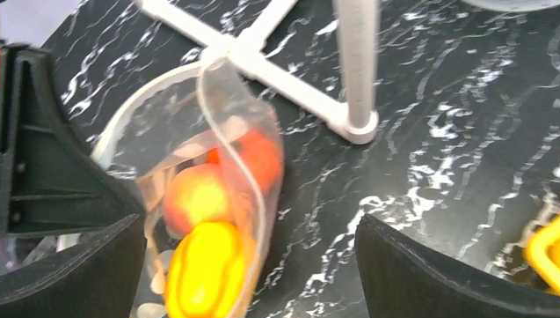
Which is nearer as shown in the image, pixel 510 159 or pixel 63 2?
pixel 510 159

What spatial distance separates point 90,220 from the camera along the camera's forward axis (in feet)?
0.728

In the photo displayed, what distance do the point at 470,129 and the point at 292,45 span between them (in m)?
0.238

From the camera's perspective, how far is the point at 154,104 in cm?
23.7

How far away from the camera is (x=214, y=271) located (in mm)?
290

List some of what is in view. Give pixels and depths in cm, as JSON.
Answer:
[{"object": "white pole", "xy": [356, 46], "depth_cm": 26.0}, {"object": "table", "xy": [461, 134], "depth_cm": 42.7}]

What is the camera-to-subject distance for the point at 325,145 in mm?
458

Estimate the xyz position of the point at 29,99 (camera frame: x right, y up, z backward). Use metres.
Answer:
(-0.128, 0.030, -0.187)

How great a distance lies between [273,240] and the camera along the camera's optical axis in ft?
1.439

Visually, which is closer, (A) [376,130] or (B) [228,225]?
(B) [228,225]

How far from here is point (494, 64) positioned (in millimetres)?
441

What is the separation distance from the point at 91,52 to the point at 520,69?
0.584m

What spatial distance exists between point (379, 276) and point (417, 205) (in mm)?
316

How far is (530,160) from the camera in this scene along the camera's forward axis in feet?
1.328

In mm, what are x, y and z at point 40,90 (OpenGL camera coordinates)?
(-122, 35, -186)

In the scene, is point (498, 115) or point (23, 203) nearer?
point (23, 203)

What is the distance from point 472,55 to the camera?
0.450 m

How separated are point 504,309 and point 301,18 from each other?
0.499 m
